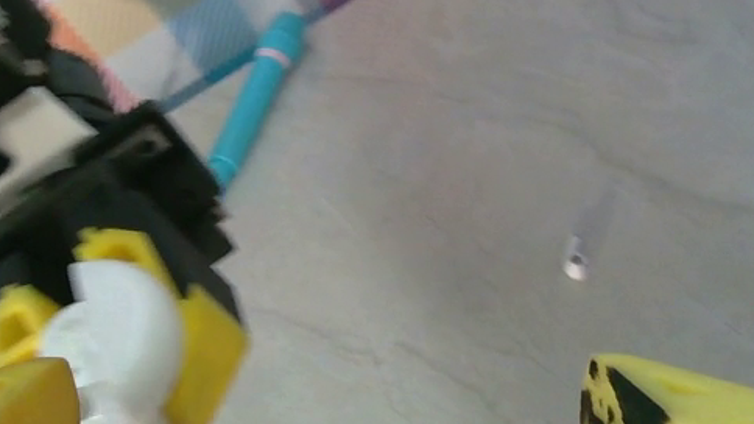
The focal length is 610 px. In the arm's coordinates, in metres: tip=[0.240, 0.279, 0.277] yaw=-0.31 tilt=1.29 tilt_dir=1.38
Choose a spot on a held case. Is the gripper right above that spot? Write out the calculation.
Held case: at (125, 381)
Where the gripper would land: below the picture
Error right in the picture ≈ -0.055 m
Error up in the picture ≈ 0.019 m
Picture right, in the arm's axes = (cos(yaw), sin(yaw)) = (cos(-0.31), sin(-0.31)) = (0.952, -0.305)
Picture up, in the arm's axes = (-sin(yaw), cos(yaw)) = (0.305, 0.952)
Move = error right × picture right + error up × picture up = -0.055 × (0.952, -0.305) + 0.019 × (0.305, 0.952) = (-0.047, 0.035) m
Target = tip + move = (0.240, 0.279) + (-0.047, 0.035) = (0.193, 0.314) m
Length of the move = √((-0.047)² + 0.035²) = 0.059 m
Lined up (within 0.02 m)? 0.059 ≥ 0.02, so no
